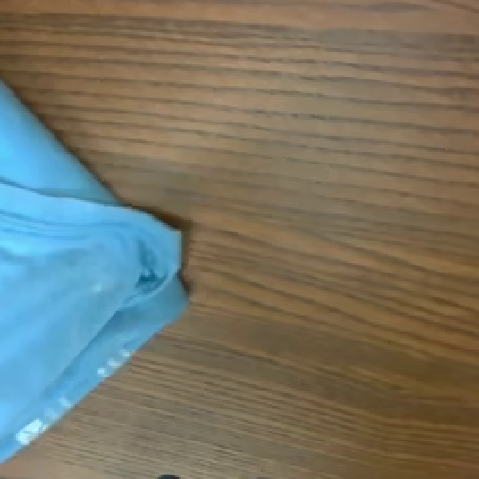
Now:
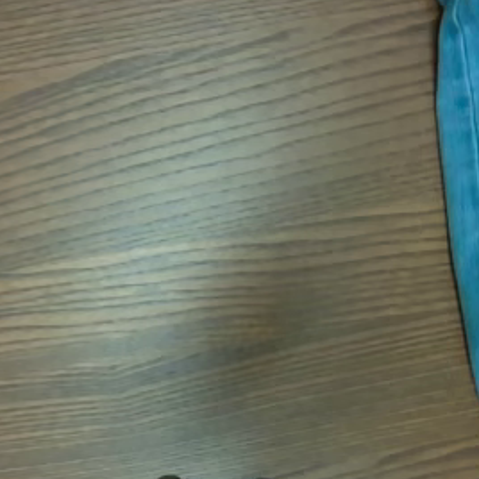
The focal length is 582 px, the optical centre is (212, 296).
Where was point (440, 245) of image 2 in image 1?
out of view
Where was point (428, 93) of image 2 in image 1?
out of view
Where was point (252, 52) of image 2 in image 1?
out of view
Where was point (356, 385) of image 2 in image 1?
out of view
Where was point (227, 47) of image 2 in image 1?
out of view
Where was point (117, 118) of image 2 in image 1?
out of view
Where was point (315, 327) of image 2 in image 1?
out of view
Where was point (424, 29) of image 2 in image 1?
out of view
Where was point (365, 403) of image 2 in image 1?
out of view
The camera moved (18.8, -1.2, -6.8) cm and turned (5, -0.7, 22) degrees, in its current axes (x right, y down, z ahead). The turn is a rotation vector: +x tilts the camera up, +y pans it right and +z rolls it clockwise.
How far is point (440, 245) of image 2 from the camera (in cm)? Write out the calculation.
Match in image 1: out of view, so can't triangulate
Estimated depth ≈ 37.6 cm
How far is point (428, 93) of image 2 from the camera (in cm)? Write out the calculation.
Match in image 1: out of view, so can't triangulate
Estimated depth ≈ 36.6 cm
